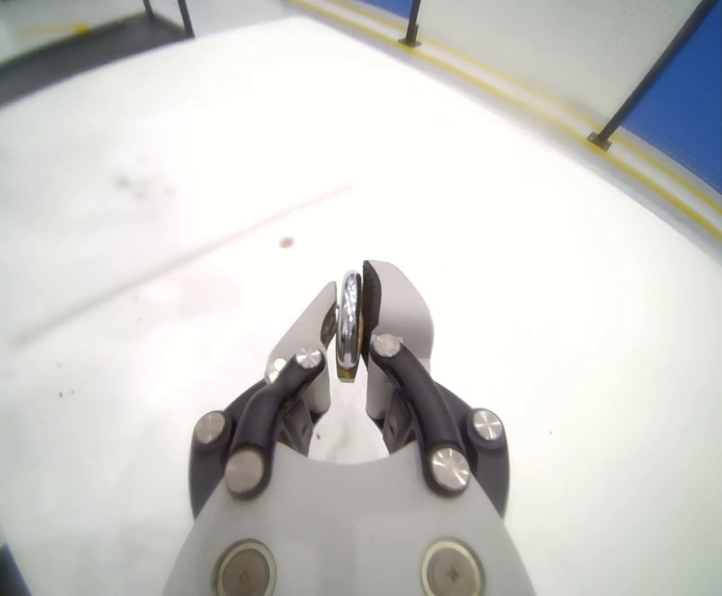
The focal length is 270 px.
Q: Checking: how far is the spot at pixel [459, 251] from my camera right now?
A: Estimated at 24.1 centimetres.
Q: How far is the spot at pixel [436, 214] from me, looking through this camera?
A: It's about 26.0 centimetres away.
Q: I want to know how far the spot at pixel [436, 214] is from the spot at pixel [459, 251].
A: 4.5 centimetres or so.
